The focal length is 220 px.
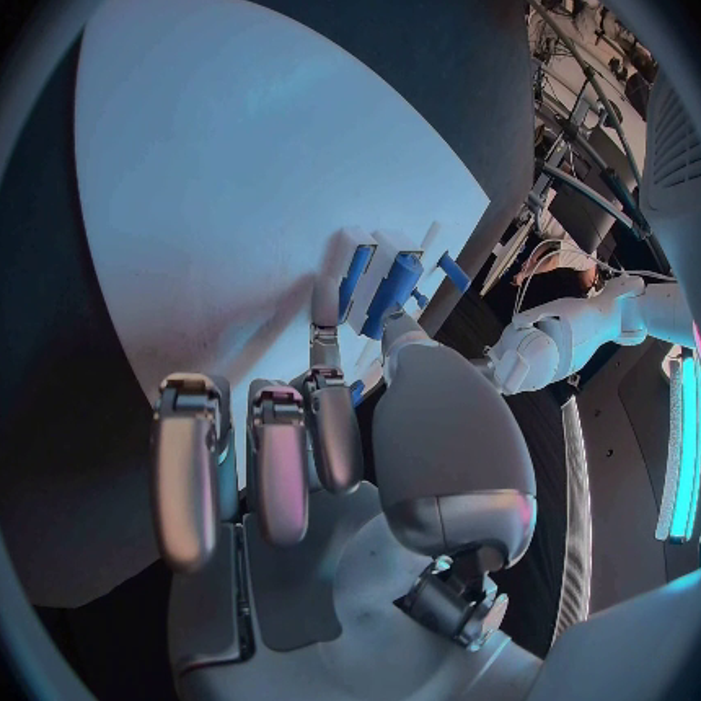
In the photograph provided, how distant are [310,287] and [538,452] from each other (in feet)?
6.952

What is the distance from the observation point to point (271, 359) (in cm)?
14.8

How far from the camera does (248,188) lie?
68 mm

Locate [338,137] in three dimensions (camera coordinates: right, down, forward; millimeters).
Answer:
(-6, -73, 78)

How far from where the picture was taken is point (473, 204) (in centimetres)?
22.6

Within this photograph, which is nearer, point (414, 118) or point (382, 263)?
point (414, 118)

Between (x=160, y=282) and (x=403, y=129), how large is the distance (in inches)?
5.08

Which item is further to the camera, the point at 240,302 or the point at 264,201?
the point at 240,302

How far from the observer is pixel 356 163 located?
94 mm

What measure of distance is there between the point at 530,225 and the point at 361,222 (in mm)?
1634

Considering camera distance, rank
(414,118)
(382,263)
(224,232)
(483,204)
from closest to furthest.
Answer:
(224,232), (414,118), (382,263), (483,204)

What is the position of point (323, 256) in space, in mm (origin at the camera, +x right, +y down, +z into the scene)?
(-15, -43, 121)

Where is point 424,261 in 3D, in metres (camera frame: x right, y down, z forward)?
(0.075, -0.073, 0.211)

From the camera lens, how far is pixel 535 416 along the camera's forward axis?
1.586 meters

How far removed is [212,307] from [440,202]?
0.188m

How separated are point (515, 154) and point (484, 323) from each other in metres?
2.087

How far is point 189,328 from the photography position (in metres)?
0.084

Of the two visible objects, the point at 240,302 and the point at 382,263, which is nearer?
the point at 240,302

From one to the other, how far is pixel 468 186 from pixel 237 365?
0.821ft

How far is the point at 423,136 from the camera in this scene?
10.7 cm

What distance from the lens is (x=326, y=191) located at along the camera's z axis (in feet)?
0.308

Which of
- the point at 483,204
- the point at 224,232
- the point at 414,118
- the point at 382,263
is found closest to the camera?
the point at 224,232

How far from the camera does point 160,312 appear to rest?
0.225 ft
